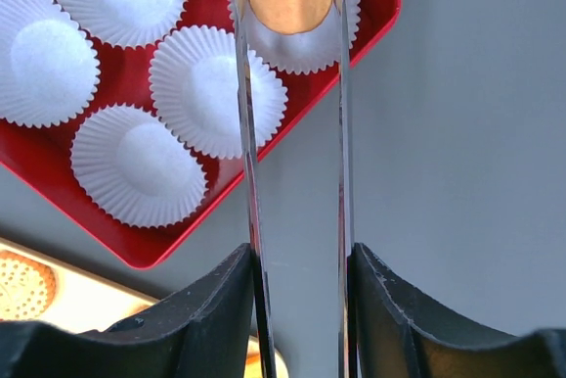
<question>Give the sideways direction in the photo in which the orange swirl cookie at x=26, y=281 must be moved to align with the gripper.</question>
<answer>right</answer>
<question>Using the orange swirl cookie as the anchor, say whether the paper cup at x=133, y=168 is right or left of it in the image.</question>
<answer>right</answer>
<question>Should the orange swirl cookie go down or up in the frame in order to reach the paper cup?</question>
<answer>up</answer>
